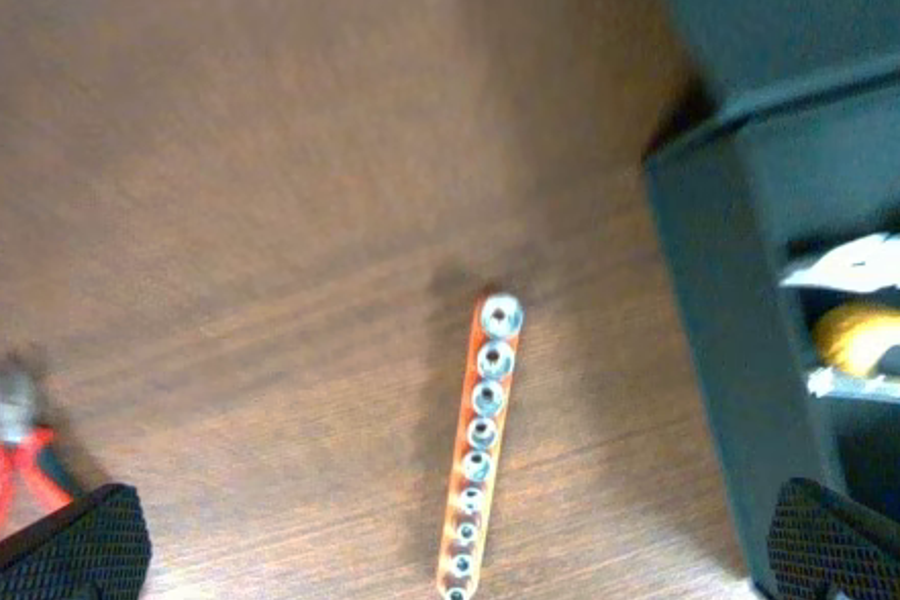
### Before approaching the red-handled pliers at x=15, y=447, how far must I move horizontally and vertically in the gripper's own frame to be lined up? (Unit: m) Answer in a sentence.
It's 0.170m to the left and 0.094m down in the gripper's frame.

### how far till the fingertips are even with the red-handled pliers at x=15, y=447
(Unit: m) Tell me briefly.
Approx. 0.126m.

